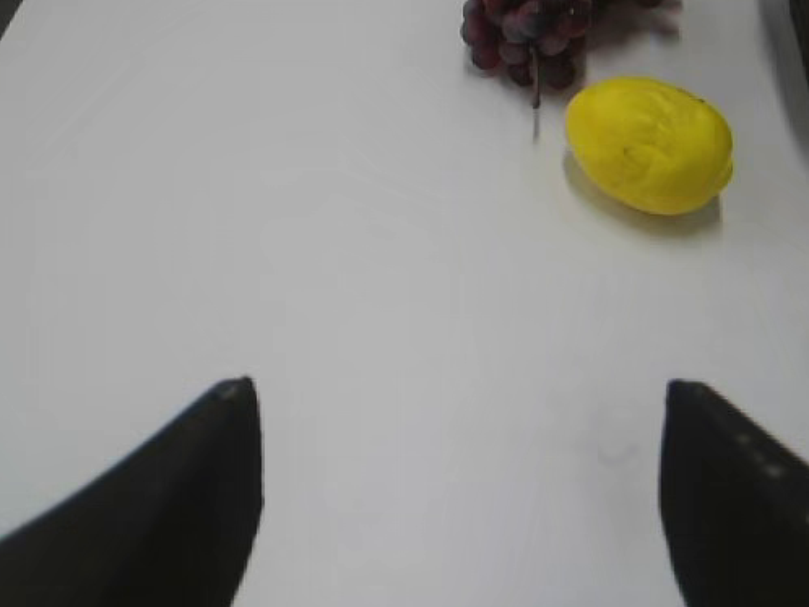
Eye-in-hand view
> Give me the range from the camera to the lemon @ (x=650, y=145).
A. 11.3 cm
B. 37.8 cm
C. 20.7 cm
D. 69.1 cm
B.
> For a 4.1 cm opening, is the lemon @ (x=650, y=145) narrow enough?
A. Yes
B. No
B.
